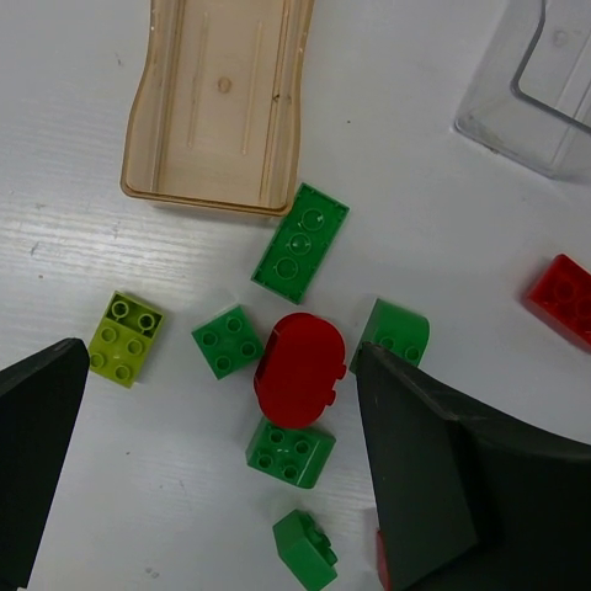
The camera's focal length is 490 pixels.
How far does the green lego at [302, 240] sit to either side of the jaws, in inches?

Just about 1.8 inches right.

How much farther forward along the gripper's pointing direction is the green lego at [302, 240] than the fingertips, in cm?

12.4 centimetres.

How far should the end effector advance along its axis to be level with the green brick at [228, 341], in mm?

74 millimetres along the approach axis.

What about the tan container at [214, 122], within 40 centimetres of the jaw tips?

Yes.

